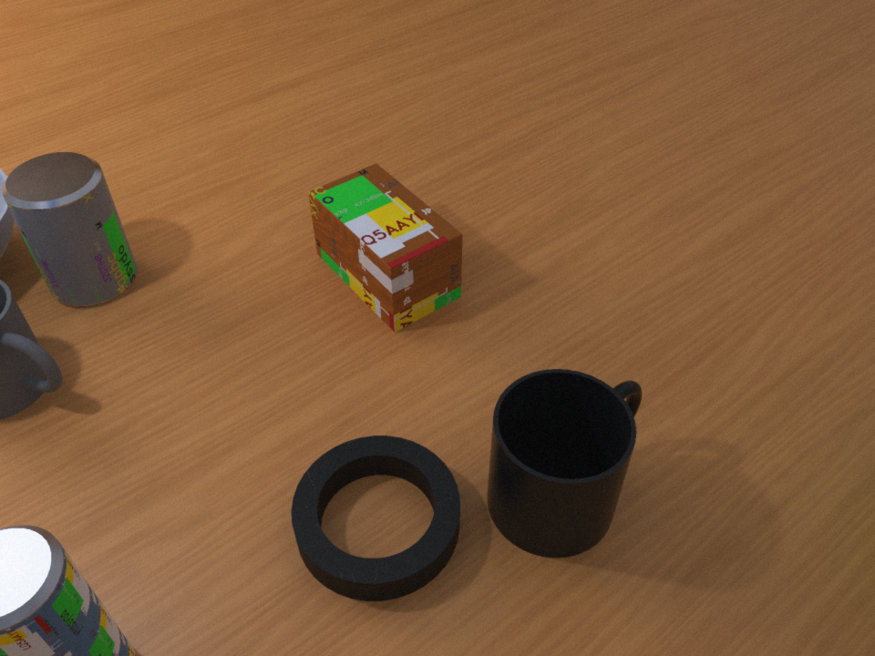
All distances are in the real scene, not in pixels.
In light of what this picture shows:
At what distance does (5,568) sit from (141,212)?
1.522ft

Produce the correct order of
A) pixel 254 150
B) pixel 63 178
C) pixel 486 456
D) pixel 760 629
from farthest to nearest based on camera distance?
1. pixel 254 150
2. pixel 63 178
3. pixel 486 456
4. pixel 760 629

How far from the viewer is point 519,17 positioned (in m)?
1.048

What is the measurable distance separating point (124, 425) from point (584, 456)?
0.336m

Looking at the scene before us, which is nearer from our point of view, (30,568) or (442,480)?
(30,568)

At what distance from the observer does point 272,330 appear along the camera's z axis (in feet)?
2.143

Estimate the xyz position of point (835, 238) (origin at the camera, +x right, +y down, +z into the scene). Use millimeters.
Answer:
(367, -83, 733)

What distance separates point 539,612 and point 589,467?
0.366ft

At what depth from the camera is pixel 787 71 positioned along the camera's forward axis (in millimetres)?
947

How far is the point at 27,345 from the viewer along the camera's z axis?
1.799 feet

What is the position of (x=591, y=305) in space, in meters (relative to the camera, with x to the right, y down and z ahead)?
(0.131, -0.019, 0.672)

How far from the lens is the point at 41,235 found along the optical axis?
61.3 centimetres

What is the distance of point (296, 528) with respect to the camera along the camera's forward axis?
0.500 metres

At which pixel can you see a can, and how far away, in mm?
[71,227], 613 mm

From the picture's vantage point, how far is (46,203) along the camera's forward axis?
595 mm

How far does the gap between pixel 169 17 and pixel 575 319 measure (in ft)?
2.403

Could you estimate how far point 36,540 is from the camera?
0.373 m

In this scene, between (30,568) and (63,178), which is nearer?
(30,568)

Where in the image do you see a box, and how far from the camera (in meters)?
(387, 245), 0.618 meters
